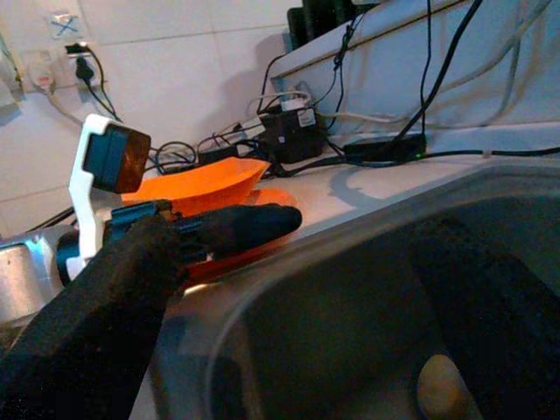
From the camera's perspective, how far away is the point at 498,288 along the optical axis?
0.07 metres

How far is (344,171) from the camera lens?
55.1 cm

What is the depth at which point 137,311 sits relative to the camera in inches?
2.83

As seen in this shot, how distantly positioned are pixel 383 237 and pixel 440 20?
0.32 m

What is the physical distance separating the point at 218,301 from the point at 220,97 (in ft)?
2.38

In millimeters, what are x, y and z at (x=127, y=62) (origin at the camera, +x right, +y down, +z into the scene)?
(-339, -314, 769)

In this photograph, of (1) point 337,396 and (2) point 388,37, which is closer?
(1) point 337,396

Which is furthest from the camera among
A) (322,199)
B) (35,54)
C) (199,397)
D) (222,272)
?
(35,54)

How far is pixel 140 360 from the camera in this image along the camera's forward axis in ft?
0.24

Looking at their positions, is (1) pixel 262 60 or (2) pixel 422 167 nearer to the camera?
(2) pixel 422 167

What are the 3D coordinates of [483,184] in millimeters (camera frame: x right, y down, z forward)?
(205, -21, 355)

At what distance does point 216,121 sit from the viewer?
2.890 feet

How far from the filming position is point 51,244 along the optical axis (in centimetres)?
20.8

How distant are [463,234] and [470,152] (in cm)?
40.8

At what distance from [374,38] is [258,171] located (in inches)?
14.52

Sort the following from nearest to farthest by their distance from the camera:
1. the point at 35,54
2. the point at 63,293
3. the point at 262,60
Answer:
the point at 63,293 < the point at 35,54 < the point at 262,60

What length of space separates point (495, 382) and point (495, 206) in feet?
0.98

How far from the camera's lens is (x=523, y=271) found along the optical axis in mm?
70

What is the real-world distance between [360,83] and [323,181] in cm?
23.5

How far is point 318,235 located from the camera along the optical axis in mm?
316

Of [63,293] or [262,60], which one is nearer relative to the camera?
[63,293]

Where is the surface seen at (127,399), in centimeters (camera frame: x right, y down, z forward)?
(-3.1, 3.9, 6.9)

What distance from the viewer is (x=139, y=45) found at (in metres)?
0.78
